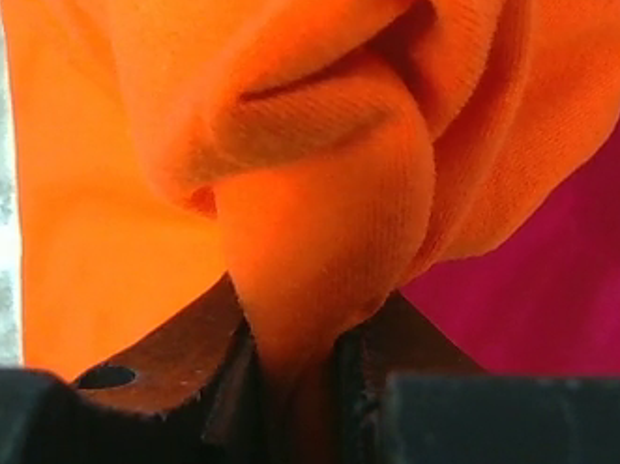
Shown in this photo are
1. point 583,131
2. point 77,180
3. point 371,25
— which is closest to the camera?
point 371,25

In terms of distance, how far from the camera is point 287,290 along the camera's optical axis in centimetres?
9.2

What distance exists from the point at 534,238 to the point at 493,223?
111mm

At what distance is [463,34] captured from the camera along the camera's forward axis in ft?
0.267

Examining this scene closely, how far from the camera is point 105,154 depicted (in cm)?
20.9

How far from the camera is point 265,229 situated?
91 millimetres

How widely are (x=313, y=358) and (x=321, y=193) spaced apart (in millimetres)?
19

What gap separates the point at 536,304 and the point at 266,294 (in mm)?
152

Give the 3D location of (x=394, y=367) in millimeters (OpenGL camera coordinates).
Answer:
(9, -14, -80)

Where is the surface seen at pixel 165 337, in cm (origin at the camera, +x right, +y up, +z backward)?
(-1.7, -1.2, -9.1)

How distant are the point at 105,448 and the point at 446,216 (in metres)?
0.071

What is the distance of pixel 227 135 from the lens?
0.083 meters

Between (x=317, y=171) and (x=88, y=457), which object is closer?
(x=88, y=457)

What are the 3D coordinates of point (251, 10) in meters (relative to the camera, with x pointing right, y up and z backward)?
(-0.007, 0.025, -0.081)

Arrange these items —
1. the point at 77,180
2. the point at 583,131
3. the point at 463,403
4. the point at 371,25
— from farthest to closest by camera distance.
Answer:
1. the point at 77,180
2. the point at 583,131
3. the point at 371,25
4. the point at 463,403

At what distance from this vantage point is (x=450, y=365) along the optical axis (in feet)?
0.262

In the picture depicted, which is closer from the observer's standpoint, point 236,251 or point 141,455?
point 141,455

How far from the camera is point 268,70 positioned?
8.0cm

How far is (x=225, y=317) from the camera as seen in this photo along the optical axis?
9.8 cm

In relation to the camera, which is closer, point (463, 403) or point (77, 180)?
point (463, 403)

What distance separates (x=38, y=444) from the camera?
0.111ft
